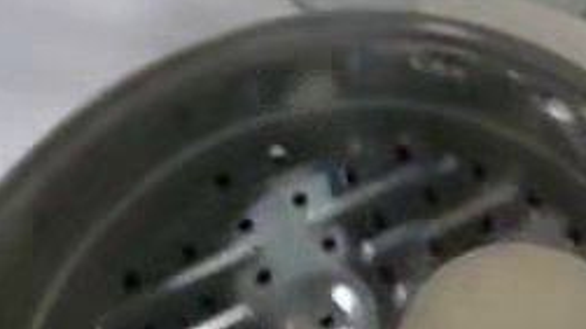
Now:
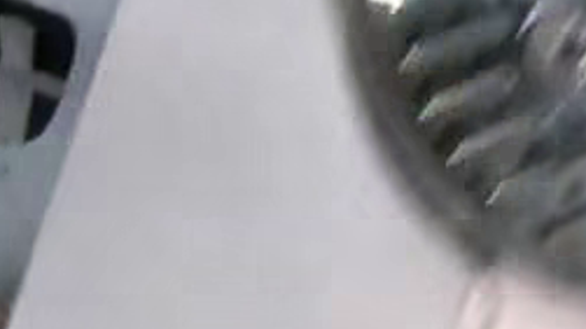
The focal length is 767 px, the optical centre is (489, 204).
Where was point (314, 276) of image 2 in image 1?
out of view
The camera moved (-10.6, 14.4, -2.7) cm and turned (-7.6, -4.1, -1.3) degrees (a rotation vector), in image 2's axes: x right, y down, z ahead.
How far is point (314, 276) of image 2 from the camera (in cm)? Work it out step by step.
Same point in image 1: out of view, so can't triangulate
Estimated depth ≈ 46.4 cm
